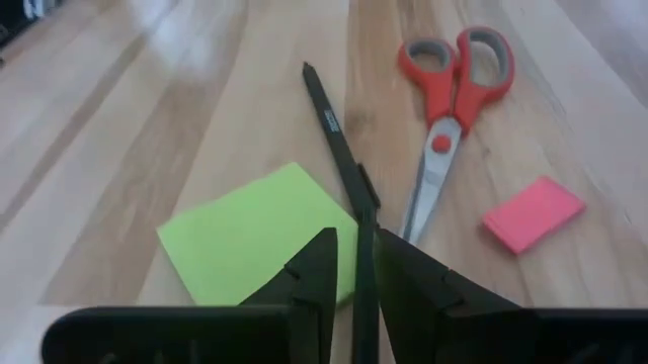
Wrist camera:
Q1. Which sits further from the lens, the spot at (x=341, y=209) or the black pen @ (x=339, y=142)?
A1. black pen @ (x=339, y=142)

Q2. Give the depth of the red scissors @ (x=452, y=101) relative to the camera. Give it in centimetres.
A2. 19.7

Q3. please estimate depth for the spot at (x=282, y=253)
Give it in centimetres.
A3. 14.2

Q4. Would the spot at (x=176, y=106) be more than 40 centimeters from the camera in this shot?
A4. nope

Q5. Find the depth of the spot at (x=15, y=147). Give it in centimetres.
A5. 21.3

